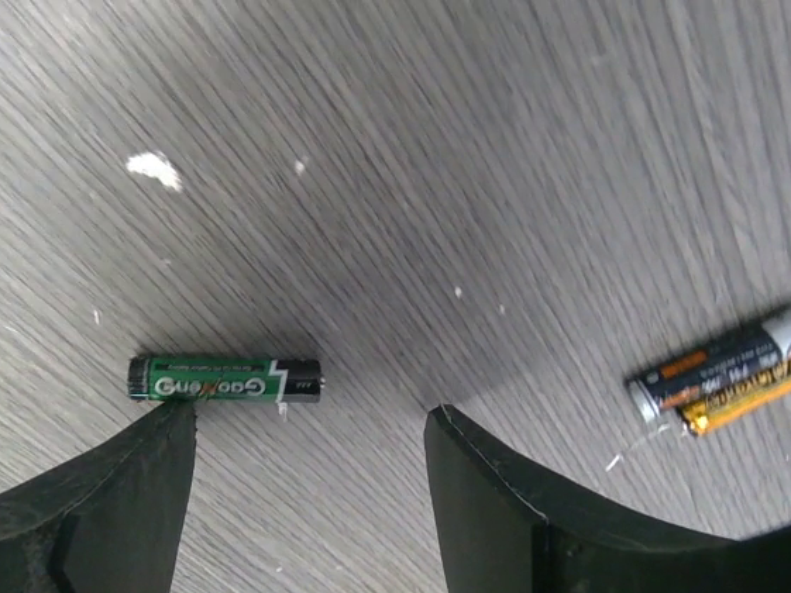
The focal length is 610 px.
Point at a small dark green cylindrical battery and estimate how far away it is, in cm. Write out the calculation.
Pixel: (165, 379)
Edges: (128, 378), (323, 380)
Span in pixels = √((323 - 128)² + (380 - 378)²) = 195 px
Physical span ≈ 4.5 cm
Depth = focal length · physical span / span in pixels = 610 · 4.5 / 195 = 14.1 cm
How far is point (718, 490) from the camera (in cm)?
18.2
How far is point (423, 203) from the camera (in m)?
0.122
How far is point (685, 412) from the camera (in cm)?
15.0
